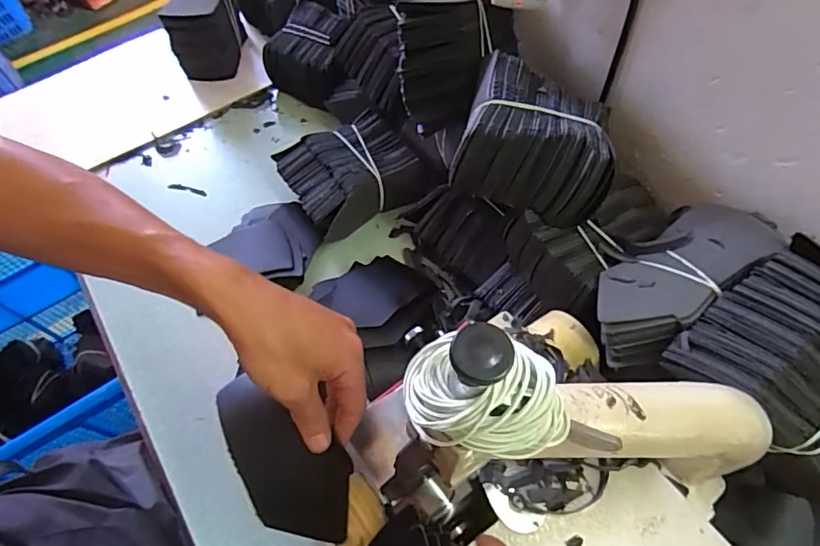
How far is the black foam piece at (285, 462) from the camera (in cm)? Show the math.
Edges: (216, 407), (348, 502)
Physical span ≈ 11.9 cm
Span in the image = √((348 - 216)² + (502 - 407)²) = 163 px
Focal length ≈ 510 px
Depth = focal length × physical span / span in the image = 510 × 11.9 / 163 = 37.2 cm
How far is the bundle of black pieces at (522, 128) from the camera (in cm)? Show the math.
Edges: (467, 119), (614, 175)
Physical span ≈ 14.3 cm
Span in the image = √((614 - 467)² + (175 - 119)²) = 157 px
Depth = focal length × physical span / span in the image = 510 × 14.3 / 157 = 46.5 cm
